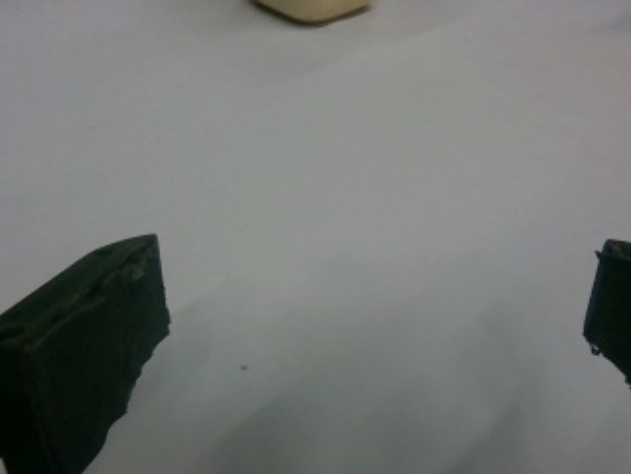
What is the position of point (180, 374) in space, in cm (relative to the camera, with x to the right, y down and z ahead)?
(-4.0, 4.1, 12.9)

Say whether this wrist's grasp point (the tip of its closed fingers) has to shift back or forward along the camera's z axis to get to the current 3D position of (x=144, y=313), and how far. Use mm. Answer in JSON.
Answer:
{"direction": "back", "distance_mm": 31}

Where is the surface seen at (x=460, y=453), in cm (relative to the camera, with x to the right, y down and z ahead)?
(4.0, 6.0, 11.6)

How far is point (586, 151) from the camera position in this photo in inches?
8.23

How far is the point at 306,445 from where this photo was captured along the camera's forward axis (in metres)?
0.12

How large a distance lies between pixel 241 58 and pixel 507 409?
235 mm

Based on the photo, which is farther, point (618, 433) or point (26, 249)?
point (26, 249)

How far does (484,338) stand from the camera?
0.456 feet

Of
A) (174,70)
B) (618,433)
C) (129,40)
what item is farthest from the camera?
(129,40)

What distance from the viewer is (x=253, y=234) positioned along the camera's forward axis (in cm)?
16.7

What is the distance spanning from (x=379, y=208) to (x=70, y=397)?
136 millimetres

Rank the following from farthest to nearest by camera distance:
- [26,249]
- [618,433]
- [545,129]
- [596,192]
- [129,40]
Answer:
[129,40], [545,129], [596,192], [26,249], [618,433]

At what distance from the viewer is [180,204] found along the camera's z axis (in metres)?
0.18

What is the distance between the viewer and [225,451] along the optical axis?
0.378 ft

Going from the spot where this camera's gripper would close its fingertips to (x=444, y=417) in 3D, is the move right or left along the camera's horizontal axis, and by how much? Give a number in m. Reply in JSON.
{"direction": "right", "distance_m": 0.023}

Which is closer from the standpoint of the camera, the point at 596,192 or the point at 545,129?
the point at 596,192

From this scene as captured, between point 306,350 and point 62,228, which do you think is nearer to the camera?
point 306,350

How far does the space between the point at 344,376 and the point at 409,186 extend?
93 millimetres

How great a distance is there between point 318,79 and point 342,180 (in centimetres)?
8.9

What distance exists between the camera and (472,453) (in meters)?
0.12

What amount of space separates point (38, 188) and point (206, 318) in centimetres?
10.0

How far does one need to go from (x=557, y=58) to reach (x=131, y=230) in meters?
0.28

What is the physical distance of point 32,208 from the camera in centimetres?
17.4

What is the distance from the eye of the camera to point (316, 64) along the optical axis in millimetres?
261

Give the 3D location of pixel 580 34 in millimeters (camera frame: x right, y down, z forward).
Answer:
(197, -150, 306)

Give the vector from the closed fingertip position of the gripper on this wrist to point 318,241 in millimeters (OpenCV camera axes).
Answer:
(-14, -6, 53)

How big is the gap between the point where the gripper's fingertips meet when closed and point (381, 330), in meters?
0.04
